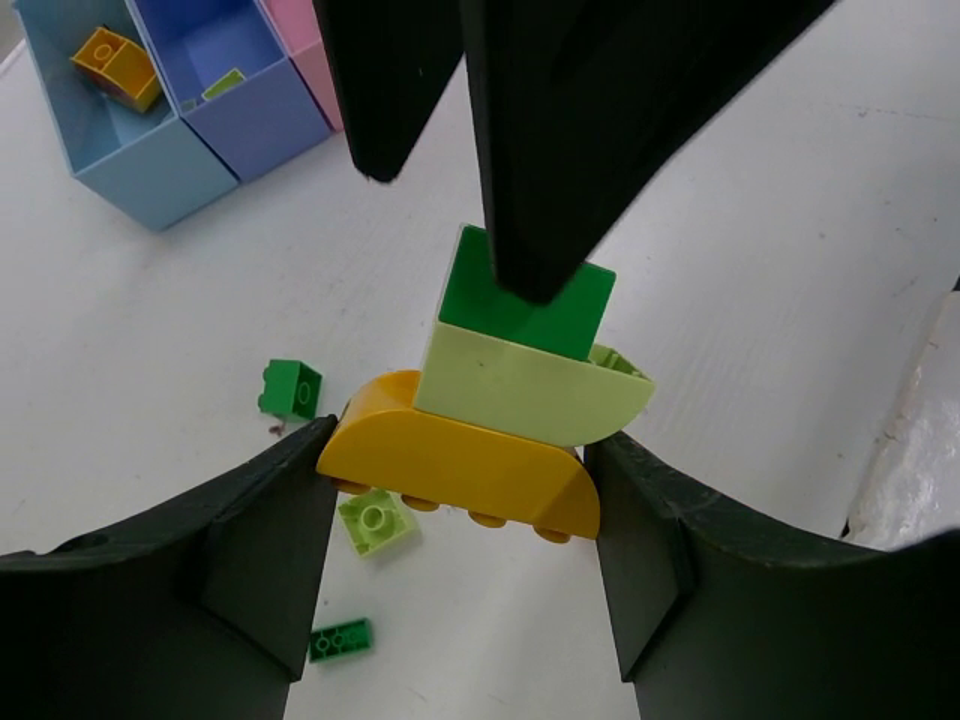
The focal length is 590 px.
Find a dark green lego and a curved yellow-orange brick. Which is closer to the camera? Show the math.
Dark green lego: at (291, 386), depth ≈ 33.2 cm
Curved yellow-orange brick: at (392, 446), depth ≈ 12.3 cm
Comparison: 12.3 < 33.2
Closer: curved yellow-orange brick
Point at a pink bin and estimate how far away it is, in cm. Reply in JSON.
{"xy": [294, 23], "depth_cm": 44.8}
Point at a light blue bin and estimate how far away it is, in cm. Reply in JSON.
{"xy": [144, 164], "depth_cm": 36.0}
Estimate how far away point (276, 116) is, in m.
0.378
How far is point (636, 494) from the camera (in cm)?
10.0
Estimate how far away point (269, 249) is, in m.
0.397
